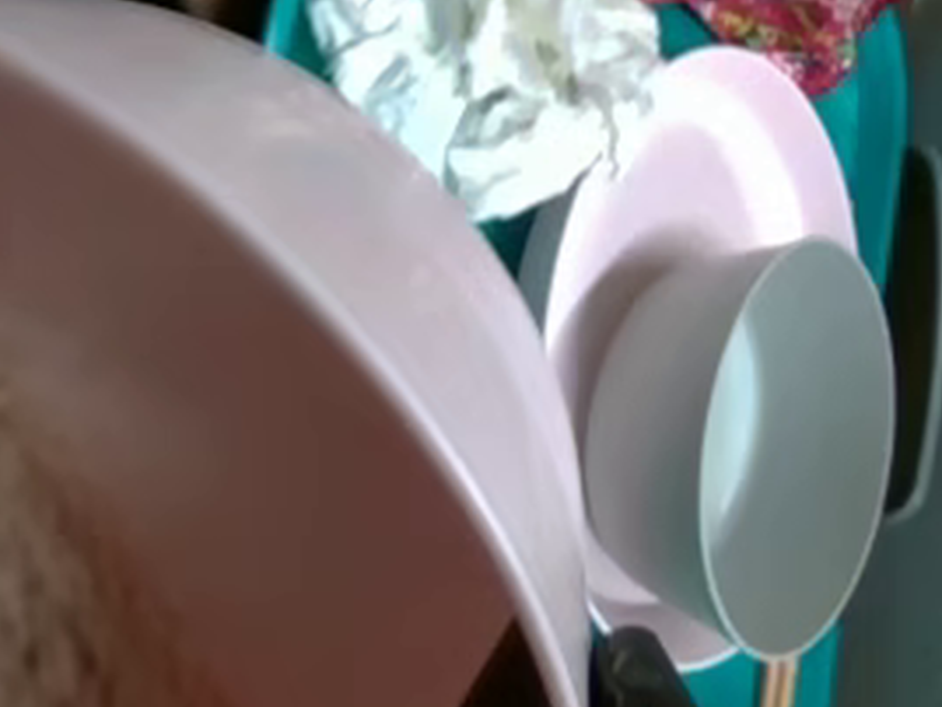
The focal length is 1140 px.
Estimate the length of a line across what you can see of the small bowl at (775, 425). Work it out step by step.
Actual size ≈ 11.2 cm
Edges: (738, 257), (738, 645)
Size in the image = 645 - 257 = 388 px
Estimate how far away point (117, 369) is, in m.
0.134
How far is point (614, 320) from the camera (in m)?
0.322
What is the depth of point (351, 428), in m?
0.124
